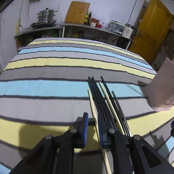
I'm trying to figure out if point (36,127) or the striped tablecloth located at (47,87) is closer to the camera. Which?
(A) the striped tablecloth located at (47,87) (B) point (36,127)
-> B
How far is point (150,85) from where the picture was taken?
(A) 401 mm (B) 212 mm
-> B
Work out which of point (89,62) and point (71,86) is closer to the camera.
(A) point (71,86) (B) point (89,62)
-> A
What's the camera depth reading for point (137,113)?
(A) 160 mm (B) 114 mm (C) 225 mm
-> A
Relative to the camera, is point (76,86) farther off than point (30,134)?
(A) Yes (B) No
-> A
